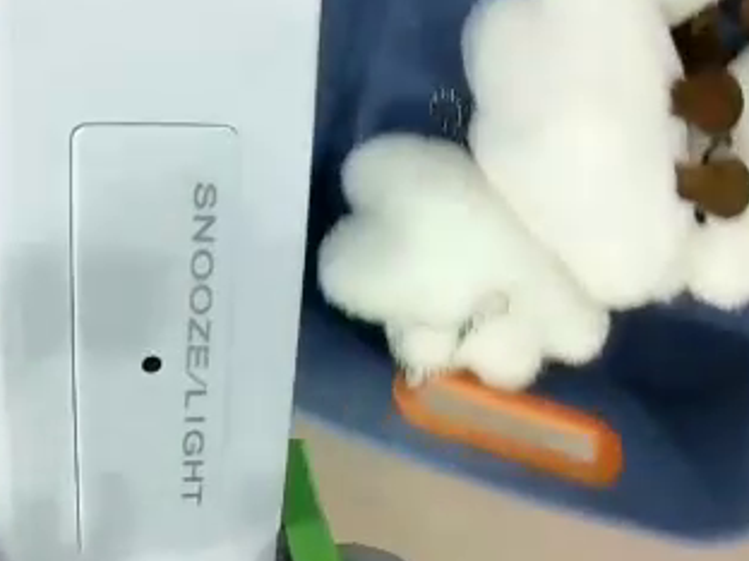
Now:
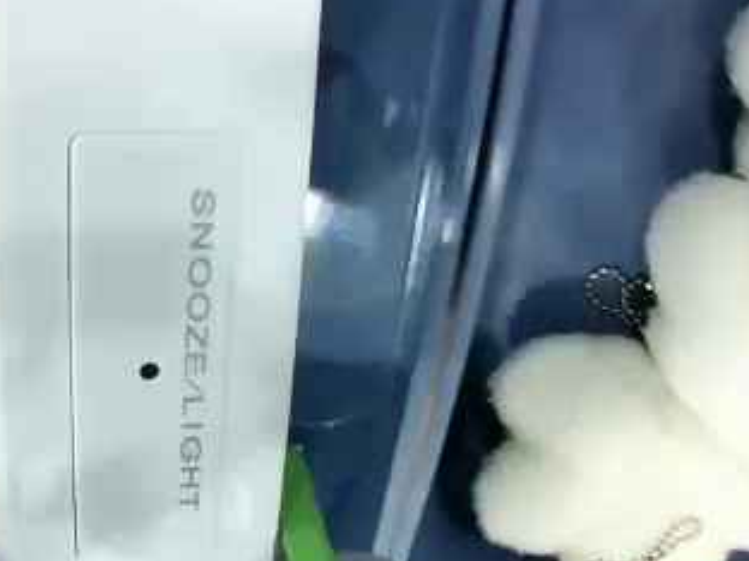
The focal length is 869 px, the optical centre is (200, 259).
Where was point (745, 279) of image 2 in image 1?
[530, 51]
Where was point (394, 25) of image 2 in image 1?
out of view
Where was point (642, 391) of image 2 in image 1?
[465, 179]
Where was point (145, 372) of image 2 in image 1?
moved
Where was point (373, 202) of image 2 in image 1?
hidden
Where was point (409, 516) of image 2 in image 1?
hidden
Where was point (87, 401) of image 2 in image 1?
moved
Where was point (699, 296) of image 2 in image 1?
[498, 71]
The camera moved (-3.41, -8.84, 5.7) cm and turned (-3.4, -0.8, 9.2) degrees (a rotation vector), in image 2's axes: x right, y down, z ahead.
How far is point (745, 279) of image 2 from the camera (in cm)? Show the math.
In image 1: (530, 51)
Lens distortion: too large to triangulate
Depth ≈ 16.0 cm
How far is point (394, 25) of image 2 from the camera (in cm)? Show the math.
In image 1: out of view, so can't triangulate
Depth ≈ 22.0 cm
